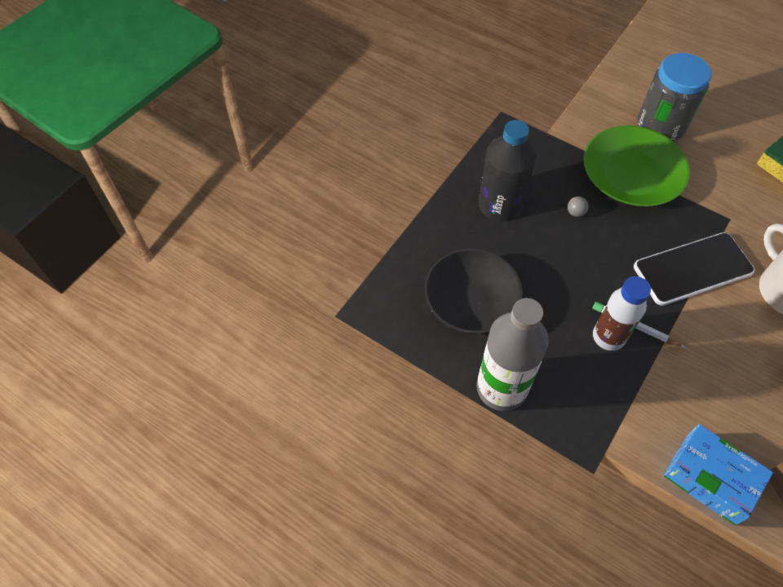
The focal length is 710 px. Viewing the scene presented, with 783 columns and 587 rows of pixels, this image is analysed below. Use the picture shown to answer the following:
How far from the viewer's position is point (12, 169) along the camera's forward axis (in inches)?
65.65

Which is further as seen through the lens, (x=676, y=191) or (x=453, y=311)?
(x=676, y=191)

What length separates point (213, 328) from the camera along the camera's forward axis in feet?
5.745

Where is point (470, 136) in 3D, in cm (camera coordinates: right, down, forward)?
(22.8, -45.4, 206.1)

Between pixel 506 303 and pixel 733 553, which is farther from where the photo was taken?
pixel 733 553

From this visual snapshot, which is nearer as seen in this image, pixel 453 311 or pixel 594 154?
pixel 453 311

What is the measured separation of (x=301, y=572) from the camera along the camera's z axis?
1.466m

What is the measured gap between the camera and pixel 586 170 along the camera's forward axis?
101.1cm

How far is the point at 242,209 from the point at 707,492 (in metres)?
1.448

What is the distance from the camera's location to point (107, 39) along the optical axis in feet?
5.252

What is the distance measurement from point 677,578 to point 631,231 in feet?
2.811

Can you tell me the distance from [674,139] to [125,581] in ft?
4.355

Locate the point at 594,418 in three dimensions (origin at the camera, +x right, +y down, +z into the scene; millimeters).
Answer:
(241, 149, 849)

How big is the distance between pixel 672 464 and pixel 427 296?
0.342m

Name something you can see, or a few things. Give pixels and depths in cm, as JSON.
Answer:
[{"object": "box", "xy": [718, 474], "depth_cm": 77.7}, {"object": "bottle", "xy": [507, 173], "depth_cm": 90.5}]

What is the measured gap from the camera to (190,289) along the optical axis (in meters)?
1.806

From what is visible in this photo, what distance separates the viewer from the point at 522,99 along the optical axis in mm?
2136

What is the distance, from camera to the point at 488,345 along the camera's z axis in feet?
2.511
